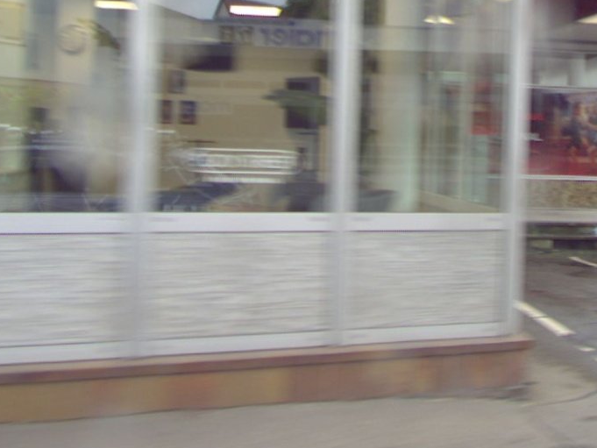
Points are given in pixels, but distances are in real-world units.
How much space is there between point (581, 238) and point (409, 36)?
303 inches

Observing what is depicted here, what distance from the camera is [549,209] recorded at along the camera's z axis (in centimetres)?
1490

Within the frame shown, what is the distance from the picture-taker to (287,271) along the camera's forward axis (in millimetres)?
4655

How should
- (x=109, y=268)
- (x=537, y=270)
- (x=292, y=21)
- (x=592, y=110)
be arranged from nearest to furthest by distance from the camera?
1. (x=109, y=268)
2. (x=537, y=270)
3. (x=292, y=21)
4. (x=592, y=110)

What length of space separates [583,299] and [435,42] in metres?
3.10

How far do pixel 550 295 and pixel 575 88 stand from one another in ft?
26.7

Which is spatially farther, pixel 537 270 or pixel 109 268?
pixel 537 270

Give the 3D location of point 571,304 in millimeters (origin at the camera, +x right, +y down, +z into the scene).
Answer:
(2534, 710, 8070)

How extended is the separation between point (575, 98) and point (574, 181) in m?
1.44

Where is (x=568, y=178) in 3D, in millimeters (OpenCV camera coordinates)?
(4914, -800, 15643)

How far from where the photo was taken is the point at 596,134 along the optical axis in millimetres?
15653

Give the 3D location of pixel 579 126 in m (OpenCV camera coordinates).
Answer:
(5.13, -1.71, 15.62)

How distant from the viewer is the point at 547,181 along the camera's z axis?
1559cm

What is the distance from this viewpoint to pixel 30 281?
13.7 ft

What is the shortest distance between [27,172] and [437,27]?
3352 mm

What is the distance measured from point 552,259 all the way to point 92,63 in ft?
20.5

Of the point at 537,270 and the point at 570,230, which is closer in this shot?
the point at 537,270

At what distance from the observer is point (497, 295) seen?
8.41 m

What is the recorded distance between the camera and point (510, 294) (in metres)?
8.55

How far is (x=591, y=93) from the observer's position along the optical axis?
15.6m

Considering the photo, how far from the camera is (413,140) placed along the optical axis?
676cm

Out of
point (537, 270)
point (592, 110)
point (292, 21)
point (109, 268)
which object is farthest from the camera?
point (592, 110)

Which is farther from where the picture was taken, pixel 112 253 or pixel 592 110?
pixel 592 110
